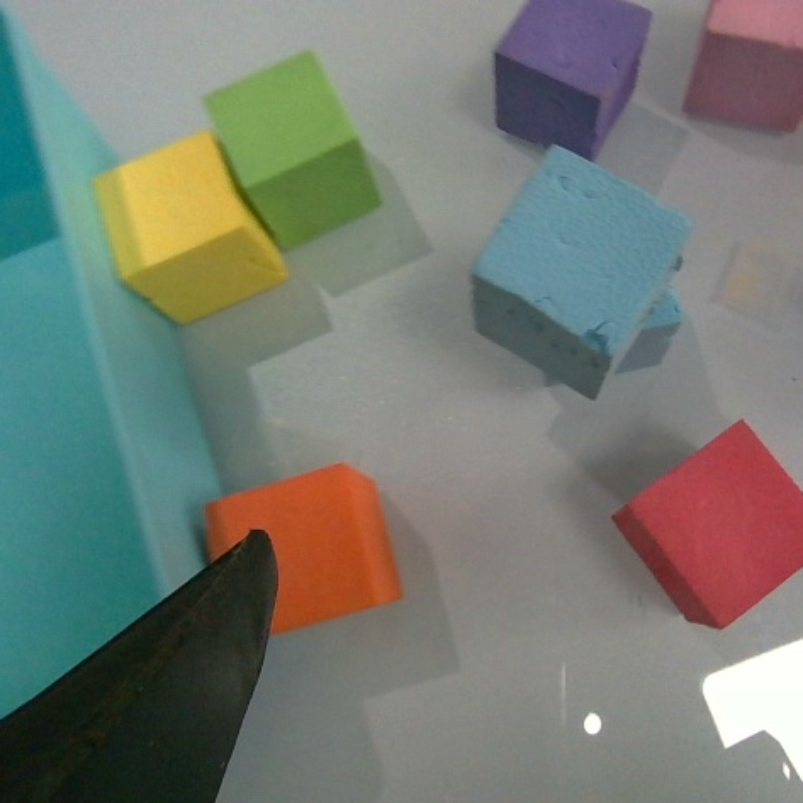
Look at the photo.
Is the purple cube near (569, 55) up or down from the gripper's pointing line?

up

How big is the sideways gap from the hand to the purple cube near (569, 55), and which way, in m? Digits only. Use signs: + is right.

0.036

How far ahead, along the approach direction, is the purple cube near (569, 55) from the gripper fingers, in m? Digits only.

0.299

